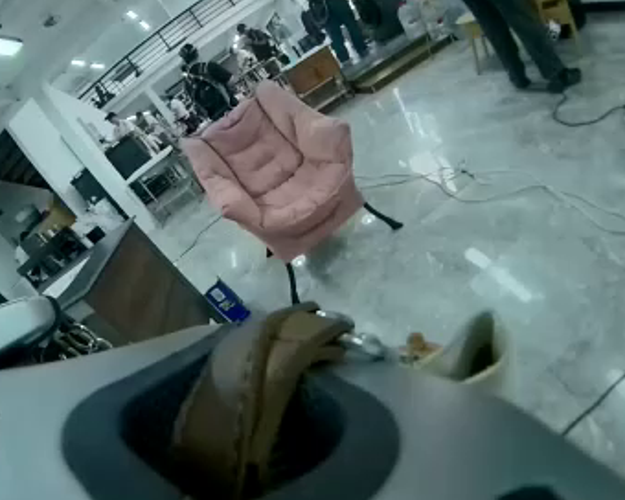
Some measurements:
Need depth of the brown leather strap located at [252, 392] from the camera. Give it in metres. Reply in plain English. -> The depth of the brown leather strap located at [252, 392] is 0.08m.
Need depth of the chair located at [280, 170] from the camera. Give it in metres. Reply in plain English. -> The depth of the chair located at [280, 170] is 1.34m.
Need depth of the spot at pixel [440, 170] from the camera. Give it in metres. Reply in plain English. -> The depth of the spot at pixel [440, 170] is 1.47m.
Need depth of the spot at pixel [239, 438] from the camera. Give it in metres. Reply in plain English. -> The depth of the spot at pixel [239, 438] is 0.07m.
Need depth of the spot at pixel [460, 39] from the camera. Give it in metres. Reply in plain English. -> The depth of the spot at pixel [460, 39] is 2.70m.
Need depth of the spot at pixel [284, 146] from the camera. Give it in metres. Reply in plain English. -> The depth of the spot at pixel [284, 146] is 1.35m.
